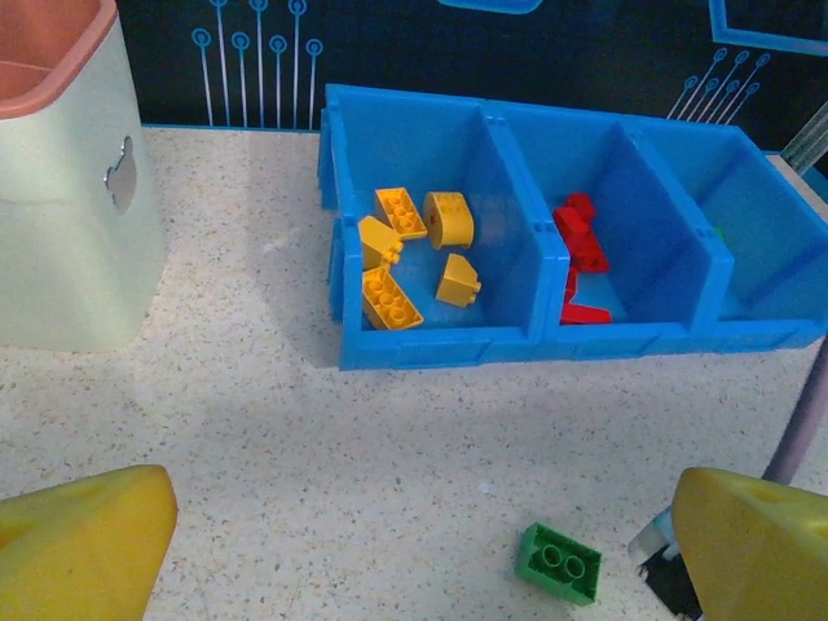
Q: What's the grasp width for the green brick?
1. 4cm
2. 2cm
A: 1
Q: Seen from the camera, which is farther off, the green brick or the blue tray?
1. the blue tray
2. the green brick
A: 1
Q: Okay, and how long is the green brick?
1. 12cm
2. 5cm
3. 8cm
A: 2
